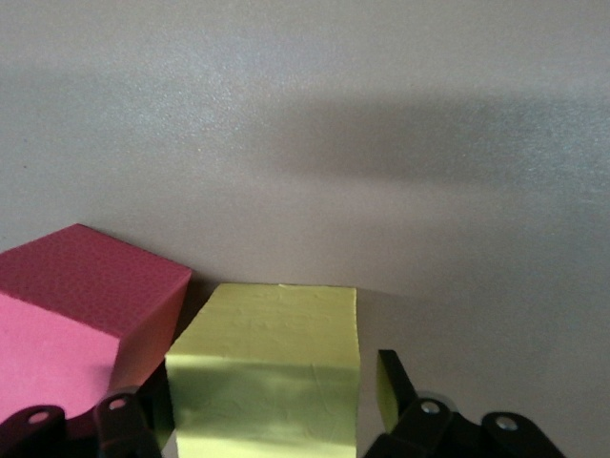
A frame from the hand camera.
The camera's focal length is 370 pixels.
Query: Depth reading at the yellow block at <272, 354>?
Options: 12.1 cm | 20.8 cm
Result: 12.1 cm
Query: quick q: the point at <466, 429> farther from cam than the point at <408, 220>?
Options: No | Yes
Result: No
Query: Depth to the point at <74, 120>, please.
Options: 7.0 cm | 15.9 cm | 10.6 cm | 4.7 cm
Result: 15.9 cm
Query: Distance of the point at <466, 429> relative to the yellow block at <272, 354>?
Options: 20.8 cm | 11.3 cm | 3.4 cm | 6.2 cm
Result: 6.2 cm
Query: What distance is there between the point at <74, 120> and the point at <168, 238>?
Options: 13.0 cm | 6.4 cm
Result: 6.4 cm
